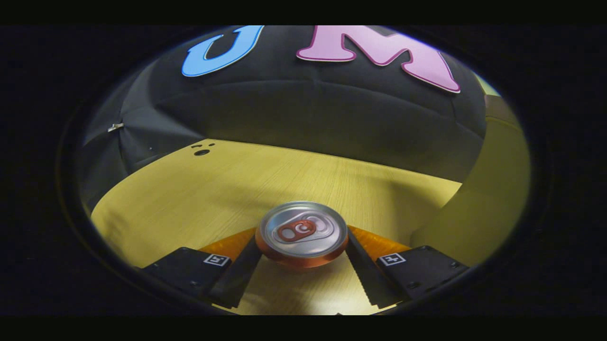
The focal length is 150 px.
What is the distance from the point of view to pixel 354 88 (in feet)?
0.76

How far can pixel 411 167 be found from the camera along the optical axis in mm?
393

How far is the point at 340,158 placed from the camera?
1.387 feet

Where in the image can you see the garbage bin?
(479,199)

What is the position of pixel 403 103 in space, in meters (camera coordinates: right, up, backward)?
(0.241, 0.216, -0.219)

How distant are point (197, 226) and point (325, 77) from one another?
396mm

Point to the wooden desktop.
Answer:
[199, 199]

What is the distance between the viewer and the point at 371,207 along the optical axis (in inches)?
9.44

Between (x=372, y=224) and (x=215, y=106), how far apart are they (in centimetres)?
57.0

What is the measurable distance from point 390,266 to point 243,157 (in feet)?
1.29

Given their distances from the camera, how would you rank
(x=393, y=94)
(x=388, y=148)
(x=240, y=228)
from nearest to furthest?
1. (x=240, y=228)
2. (x=393, y=94)
3. (x=388, y=148)

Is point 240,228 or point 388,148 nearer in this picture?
point 240,228

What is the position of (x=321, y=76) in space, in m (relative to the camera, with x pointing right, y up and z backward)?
(0.038, 0.258, -0.221)

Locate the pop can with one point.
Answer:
(302, 235)

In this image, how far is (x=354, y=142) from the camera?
37.4cm

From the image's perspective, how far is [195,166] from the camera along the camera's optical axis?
29.5 centimetres

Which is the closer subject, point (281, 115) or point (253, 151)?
point (281, 115)

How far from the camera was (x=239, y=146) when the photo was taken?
0.43m

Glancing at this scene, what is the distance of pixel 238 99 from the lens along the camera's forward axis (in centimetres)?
30.4
